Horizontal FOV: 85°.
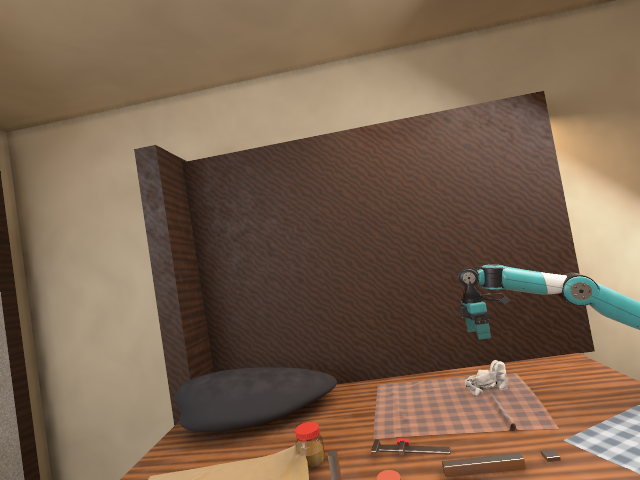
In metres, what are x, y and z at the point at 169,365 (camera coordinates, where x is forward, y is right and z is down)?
(1.488, -0.638, 0.532)

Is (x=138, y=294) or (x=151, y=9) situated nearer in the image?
(x=151, y=9)

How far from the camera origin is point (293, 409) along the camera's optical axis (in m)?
1.20

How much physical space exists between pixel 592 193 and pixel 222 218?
1813 millimetres

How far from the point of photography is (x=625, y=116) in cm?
170.7

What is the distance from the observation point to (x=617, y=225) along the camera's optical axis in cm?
169.9

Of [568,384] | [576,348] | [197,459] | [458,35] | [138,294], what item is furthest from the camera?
[138,294]

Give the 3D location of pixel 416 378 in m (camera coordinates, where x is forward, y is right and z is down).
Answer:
(1.412, 0.389, 0.558)

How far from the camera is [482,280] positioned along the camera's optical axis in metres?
1.17

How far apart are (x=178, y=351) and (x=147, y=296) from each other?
1.917 feet

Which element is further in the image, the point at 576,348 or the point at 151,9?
the point at 576,348

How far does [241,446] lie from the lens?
110.5 cm

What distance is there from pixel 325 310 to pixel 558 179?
3.960 ft

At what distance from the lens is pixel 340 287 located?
1654mm

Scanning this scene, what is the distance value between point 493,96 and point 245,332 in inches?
67.09

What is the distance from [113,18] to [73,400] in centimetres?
193.4

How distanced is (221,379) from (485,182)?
1.40 meters

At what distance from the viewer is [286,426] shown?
1.19 metres

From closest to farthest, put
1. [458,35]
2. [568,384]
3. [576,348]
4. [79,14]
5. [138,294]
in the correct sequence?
[568,384]
[79,14]
[576,348]
[458,35]
[138,294]

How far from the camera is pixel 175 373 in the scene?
1.49 metres

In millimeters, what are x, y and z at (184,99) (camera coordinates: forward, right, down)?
(1933, -747, -774)

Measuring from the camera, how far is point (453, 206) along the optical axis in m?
1.61

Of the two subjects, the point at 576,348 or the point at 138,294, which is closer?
the point at 576,348
